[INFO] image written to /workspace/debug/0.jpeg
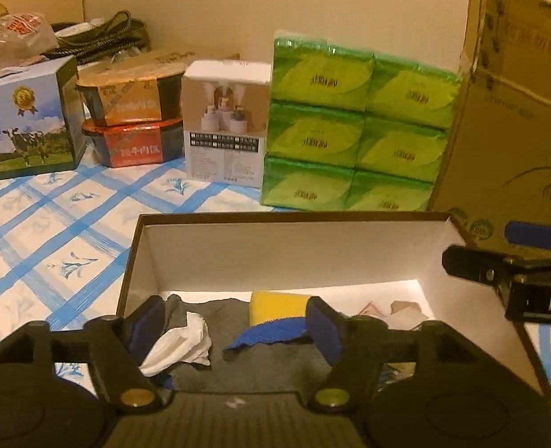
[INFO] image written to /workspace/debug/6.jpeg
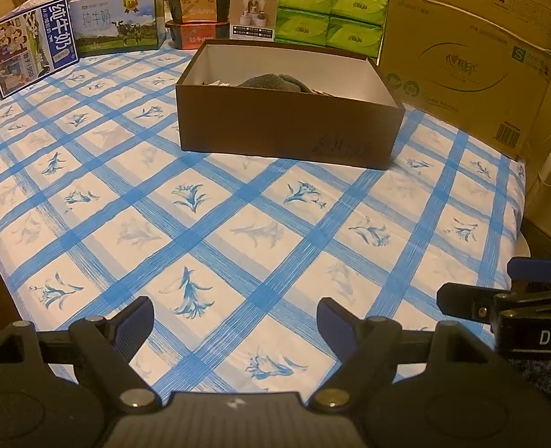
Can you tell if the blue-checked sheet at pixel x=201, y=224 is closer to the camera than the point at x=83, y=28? Yes
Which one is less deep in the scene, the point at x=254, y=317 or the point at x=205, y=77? point at x=254, y=317
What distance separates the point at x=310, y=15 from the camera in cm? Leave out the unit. 68
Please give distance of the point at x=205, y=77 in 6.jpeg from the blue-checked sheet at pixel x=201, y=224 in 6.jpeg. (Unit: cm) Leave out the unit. 36
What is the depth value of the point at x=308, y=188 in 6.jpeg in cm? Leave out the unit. 48
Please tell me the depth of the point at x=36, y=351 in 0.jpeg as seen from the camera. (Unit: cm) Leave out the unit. 7
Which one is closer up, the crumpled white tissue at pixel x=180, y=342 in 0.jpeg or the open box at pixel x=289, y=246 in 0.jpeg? crumpled white tissue
